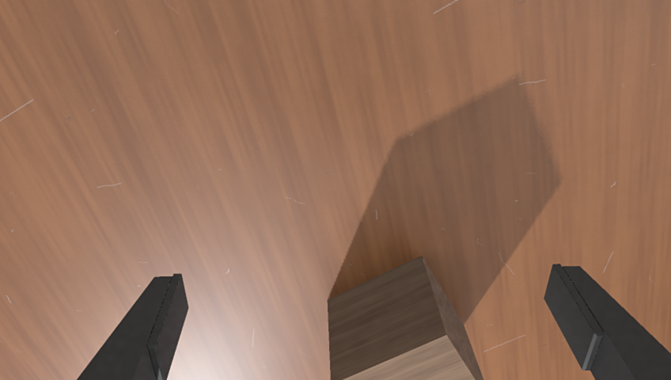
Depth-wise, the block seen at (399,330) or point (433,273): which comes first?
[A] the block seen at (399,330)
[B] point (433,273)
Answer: [A]
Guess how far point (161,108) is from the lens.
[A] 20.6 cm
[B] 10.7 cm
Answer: [A]
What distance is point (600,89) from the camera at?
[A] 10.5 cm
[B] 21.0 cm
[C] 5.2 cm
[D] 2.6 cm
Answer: [B]
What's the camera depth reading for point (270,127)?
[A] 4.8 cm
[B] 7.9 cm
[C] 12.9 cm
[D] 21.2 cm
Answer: [D]
